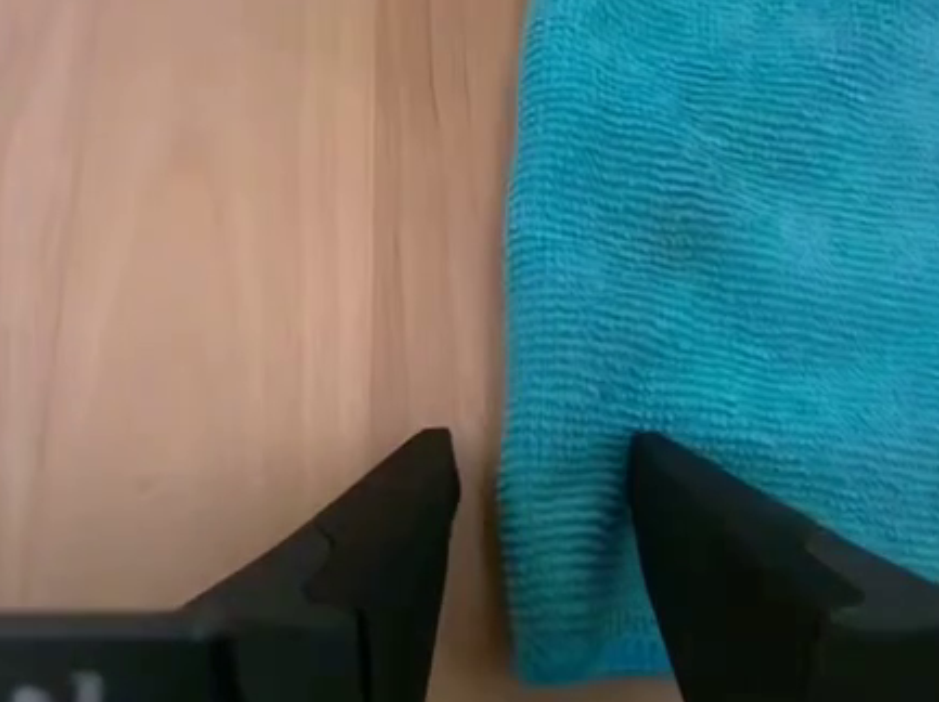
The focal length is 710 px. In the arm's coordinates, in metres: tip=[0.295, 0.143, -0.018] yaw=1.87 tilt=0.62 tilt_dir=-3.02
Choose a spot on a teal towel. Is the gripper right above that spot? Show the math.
Teal towel: pixel (842, 204)
Where the gripper would land: (553, 459)
Gap right in the picture ~ 0.052 m
Gap up in the picture ~ 0.045 m
Picture right, in the arm's axes = (cos(yaw), sin(yaw)) = (cos(1.87), sin(1.87)) = (-0.295, 0.956)
Picture up, in the arm's axes = (-sin(yaw), cos(yaw)) = (-0.956, -0.295)
Move = gap right * picture right + gap up * picture up = 0.052 * (-0.295, 0.956) + 0.045 * (-0.956, -0.295) = (-0.058, 0.036) m
New position = tip + move = (0.295, 0.143) + (-0.058, 0.036) = (0.237, 0.179) m
Distance to move = sqrt((-0.058)**2 + 0.036**2) = 0.068 m
Lined up (within 0.02 m)? 0.068 >= 0.02, so no
